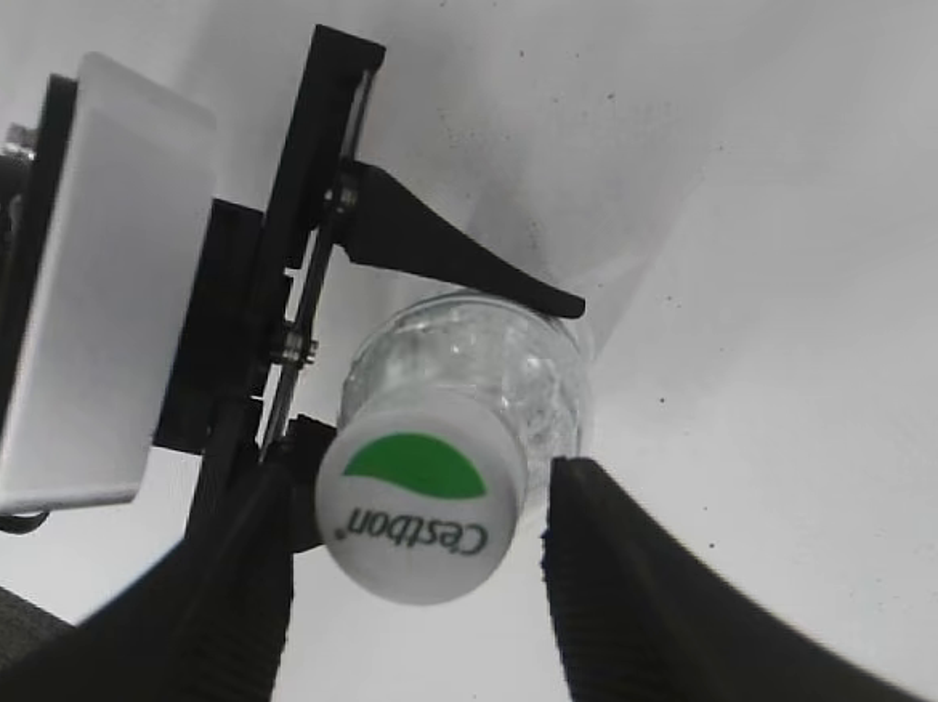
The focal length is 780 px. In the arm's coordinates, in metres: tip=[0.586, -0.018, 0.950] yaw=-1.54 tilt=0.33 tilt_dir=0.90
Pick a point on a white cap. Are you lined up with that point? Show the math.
White cap: pixel (422, 494)
Spot straight below the gripper: (428, 507)
Offset right in the picture ≈ -0.001 m
Offset up in the picture ≈ 0.002 m
Picture right, in the arm's axes = (cos(yaw), sin(yaw)) = (cos(-1.54), sin(-1.54)) = (0.031, -1.000)
Picture up, in the arm's axes = (-sin(yaw), cos(yaw)) = (1.000, 0.031)
Move = offset right · picture right + offset up · picture up = -0.001 · (0.031, -1.000) + 0.002 · (1.000, 0.031) = (0.002, 0.001) m
New position = tip + move = (0.586, -0.018) + (0.002, 0.001) = (0.588, -0.017) m
Length of the move = √(0.002² + 0.001²) = 0.002 m
Lined up (within 0.02 m)? 0.002 < 0.02, so yes
